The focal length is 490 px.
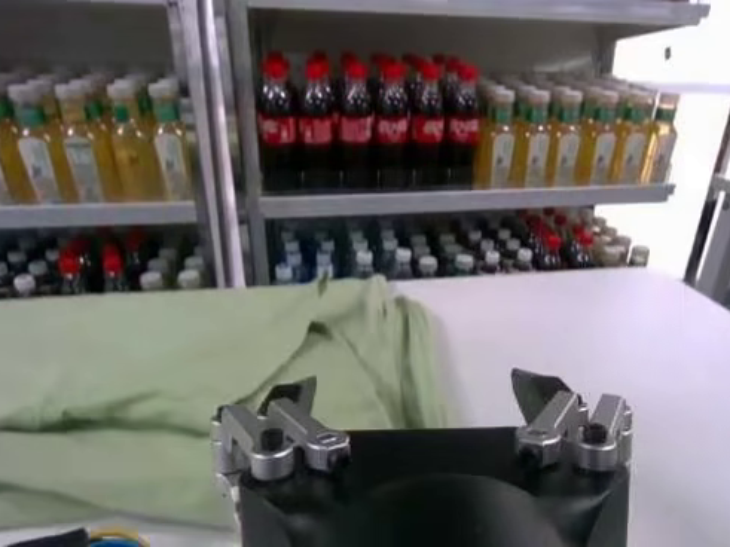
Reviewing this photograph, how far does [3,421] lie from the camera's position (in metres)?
0.292

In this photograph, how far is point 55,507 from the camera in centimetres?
23.5

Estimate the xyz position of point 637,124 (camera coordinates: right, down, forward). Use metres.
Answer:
(0.568, -0.312, 0.983)

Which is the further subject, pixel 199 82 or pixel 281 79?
pixel 281 79

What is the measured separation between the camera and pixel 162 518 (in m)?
0.229

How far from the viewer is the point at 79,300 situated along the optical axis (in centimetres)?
41.6

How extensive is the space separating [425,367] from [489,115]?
76.9 centimetres

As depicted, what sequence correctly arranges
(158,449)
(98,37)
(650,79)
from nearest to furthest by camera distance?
(158,449), (98,37), (650,79)

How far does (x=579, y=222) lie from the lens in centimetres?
124.2

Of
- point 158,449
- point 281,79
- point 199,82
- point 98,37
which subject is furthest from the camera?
point 98,37

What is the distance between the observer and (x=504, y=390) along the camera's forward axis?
30.5 cm

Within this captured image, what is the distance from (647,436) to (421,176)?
30.49 inches

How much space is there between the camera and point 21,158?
2.951ft

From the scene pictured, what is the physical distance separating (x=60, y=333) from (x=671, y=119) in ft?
3.679

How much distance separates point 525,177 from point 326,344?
0.777m

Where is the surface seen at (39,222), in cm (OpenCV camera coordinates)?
(-56.3, -8.9, 90.1)

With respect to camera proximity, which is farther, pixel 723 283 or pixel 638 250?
pixel 638 250

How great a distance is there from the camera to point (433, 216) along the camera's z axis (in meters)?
1.249

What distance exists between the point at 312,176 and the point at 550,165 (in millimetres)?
487

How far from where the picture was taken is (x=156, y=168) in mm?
921

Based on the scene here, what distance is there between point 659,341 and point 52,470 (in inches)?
15.37

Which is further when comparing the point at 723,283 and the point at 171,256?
the point at 171,256

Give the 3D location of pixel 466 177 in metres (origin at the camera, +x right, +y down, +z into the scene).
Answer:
(0.208, -0.196, 1.000)
